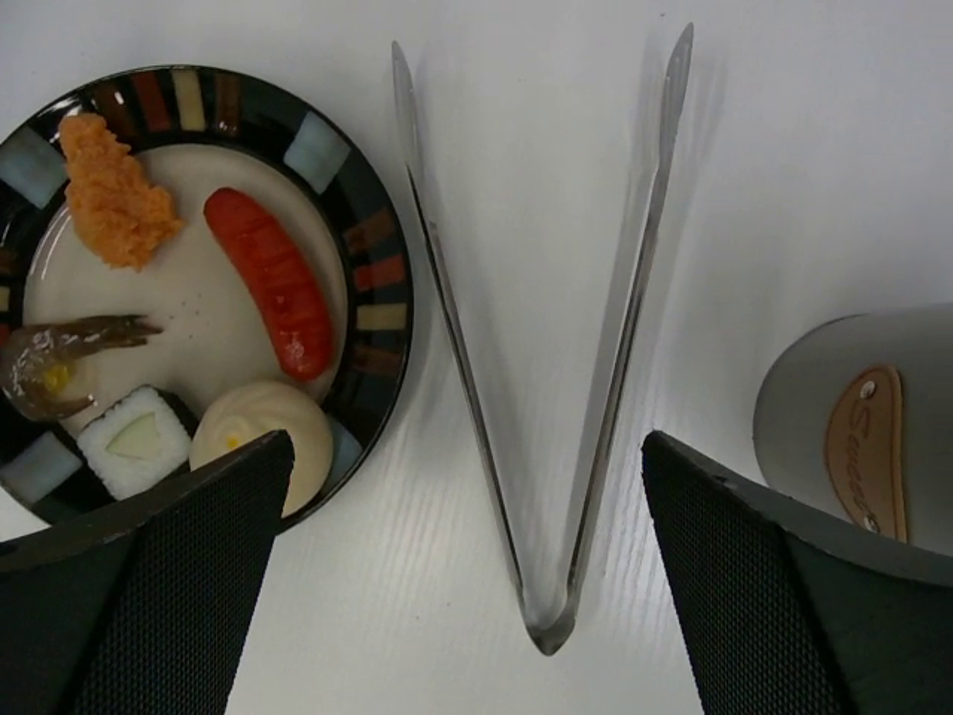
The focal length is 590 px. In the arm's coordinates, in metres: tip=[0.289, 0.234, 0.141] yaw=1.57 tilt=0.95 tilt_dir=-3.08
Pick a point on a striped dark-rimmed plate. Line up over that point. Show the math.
Striped dark-rimmed plate: at (206, 127)
Where the gripper would land: (487, 424)
Gap right in the image ≈ -0.130 m
Gap up in the image ≈ 0.138 m
Image right, in the arm's axes = (cos(yaw), sin(yaw)) = (cos(1.57), sin(1.57)) = (0.001, 1.000)
Image up, in the arm's axes = (-sin(yaw), cos(yaw)) = (-1.000, 0.001)
Move = gap right * image right + gap up * image up = -0.130 * (0.001, 1.000) + 0.138 * (-1.000, 0.001) = (-0.138, -0.130) m
Goal = tip + move = (0.289, 0.234) + (-0.138, -0.130) = (0.151, 0.104) m
Length of the move = sqrt((-0.138)^2 + (-0.130)^2) = 0.190 m
Lined up before moving (within 0.02 m)? 0.190 >= 0.02, so no
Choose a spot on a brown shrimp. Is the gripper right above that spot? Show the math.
Brown shrimp: at (34, 349)
Where the gripper would land: (487, 424)
Gap right in the image ≈ -0.210 m
Gap up in the image ≈ 0.034 m
Image right, in the arm's axes = (cos(yaw), sin(yaw)) = (cos(1.57), sin(1.57)) = (0.001, 1.000)
Image up, in the arm's axes = (-sin(yaw), cos(yaw)) = (-1.000, 0.001)
Move = gap right * image right + gap up * image up = -0.210 * (0.001, 1.000) + 0.034 * (-1.000, 0.001) = (-0.034, -0.210) m
Goal = tip + move = (0.289, 0.234) + (-0.034, -0.210) = (0.255, 0.024) m
Length of the move = sqrt((-0.034)^2 + (-0.210)^2) = 0.213 m
Lined up (within 0.02 m)? 0.213 >= 0.02, so no
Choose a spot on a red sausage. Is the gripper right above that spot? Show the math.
Red sausage: at (253, 239)
Where the gripper would land: (487, 424)
Gap right in the image ≈ -0.099 m
Gap up in the image ≈ 0.081 m
Image right, in the arm's axes = (cos(yaw), sin(yaw)) = (cos(1.57), sin(1.57)) = (0.001, 1.000)
Image up, in the arm's axes = (-sin(yaw), cos(yaw)) = (-1.000, 0.001)
Move = gap right * image right + gap up * image up = -0.099 * (0.001, 1.000) + 0.081 * (-1.000, 0.001) = (-0.081, -0.099) m
Goal = tip + move = (0.289, 0.234) + (-0.081, -0.099) = (0.208, 0.135) m
Length of the move = sqrt((-0.081)^2 + (-0.099)^2) = 0.128 m
Lined up (within 0.02 m)? 0.128 >= 0.02, so no
